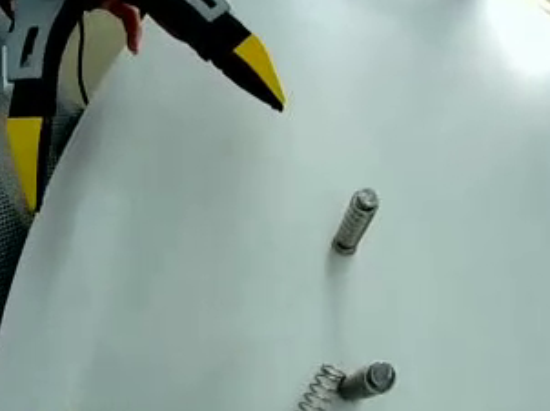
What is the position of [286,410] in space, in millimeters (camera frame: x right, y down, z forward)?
(6, 114, 195)

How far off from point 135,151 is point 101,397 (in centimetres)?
18.1

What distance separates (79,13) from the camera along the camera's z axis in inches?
7.60

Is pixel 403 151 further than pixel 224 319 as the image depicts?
Yes

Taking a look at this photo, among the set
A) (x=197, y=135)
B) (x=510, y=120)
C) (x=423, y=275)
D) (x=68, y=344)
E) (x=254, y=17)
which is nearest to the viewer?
(x=68, y=344)

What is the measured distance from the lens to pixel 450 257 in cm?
25.7

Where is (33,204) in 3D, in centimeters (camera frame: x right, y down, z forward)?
(-12.1, -0.4, 16.7)

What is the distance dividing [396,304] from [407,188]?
0.316 feet

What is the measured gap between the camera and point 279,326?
0.727 ft

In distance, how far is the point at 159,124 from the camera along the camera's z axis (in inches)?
11.89

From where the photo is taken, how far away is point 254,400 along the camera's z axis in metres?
0.196

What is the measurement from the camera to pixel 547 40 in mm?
506

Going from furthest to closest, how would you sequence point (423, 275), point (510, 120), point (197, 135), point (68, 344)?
point (510, 120)
point (197, 135)
point (423, 275)
point (68, 344)

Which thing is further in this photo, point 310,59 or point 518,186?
point 310,59

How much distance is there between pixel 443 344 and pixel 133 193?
23.6 cm

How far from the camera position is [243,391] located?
7.83 inches

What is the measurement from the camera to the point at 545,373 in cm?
21.1

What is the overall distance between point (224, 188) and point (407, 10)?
38.4cm

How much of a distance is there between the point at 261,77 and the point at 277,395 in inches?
7.29

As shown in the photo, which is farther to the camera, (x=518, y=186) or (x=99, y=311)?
(x=518, y=186)

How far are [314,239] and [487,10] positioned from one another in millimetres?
552

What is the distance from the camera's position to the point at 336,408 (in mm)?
197

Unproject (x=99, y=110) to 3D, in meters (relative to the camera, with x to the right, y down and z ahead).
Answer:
(-0.154, -0.087, 0.310)
